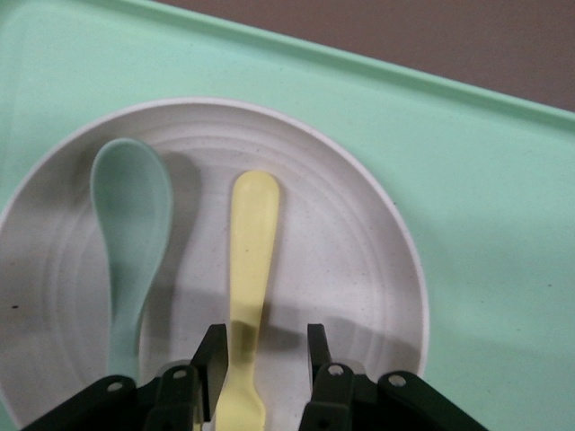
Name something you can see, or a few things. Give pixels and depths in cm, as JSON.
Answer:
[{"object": "spoon", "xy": [130, 215], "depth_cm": 16.5}, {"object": "fork", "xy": [252, 233], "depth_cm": 16.1}, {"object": "plate", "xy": [359, 269], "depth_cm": 17.3}]

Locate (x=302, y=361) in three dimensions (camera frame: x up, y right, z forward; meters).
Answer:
(-0.074, 0.006, 0.178)

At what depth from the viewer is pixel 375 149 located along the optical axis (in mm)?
169

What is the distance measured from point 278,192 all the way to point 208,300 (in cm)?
6.6

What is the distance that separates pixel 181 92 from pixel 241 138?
38 mm

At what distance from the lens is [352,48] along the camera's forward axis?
0.546 ft

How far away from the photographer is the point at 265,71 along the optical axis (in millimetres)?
168

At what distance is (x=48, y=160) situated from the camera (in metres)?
0.147

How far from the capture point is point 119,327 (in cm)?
16.6

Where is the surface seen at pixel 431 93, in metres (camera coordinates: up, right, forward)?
(0.059, 0.068, 0.165)

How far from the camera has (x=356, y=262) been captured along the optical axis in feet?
0.565

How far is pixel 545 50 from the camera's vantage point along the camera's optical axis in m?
0.163

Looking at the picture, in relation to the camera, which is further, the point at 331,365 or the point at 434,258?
the point at 434,258

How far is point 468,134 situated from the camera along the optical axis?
0.166 m

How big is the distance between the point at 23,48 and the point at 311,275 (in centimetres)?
18.2

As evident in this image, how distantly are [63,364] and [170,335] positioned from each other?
5.5cm
